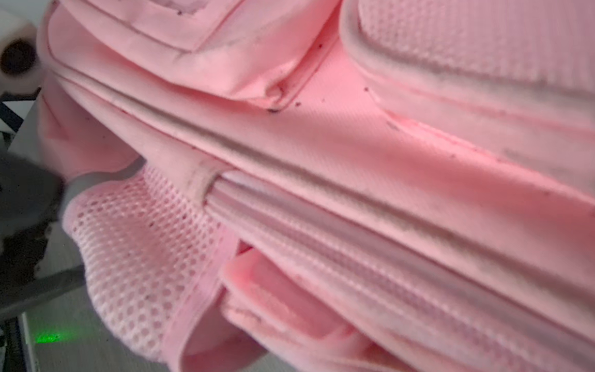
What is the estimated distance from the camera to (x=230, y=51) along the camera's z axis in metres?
0.096

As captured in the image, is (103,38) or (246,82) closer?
(246,82)

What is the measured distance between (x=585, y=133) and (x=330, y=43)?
2.62 inches

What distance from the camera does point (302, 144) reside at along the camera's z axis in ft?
0.276

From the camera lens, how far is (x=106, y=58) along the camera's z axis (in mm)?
138

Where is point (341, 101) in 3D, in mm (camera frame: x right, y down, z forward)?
(11, -20, 85)

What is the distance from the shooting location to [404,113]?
2.73 inches

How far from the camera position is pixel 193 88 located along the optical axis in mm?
109

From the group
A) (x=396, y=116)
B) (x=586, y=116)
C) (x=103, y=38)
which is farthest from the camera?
(x=103, y=38)

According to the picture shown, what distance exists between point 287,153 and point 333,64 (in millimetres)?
26

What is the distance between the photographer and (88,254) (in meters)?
0.114

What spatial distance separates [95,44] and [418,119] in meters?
0.133

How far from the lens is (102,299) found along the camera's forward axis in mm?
105

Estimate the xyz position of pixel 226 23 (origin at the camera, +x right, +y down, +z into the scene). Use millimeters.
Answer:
(-21, -46, 107)

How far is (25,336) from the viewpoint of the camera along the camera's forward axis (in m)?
0.376

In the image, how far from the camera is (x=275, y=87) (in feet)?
0.321

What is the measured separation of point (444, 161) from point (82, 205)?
0.367ft

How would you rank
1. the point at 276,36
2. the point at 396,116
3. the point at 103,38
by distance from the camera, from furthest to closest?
1. the point at 103,38
2. the point at 276,36
3. the point at 396,116

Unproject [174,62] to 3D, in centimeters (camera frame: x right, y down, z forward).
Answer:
(-3.6, -3.5, 11.0)

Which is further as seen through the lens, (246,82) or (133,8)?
(133,8)

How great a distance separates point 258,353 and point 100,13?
0.421 ft

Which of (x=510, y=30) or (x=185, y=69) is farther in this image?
(x=185, y=69)

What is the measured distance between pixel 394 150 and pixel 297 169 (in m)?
0.023
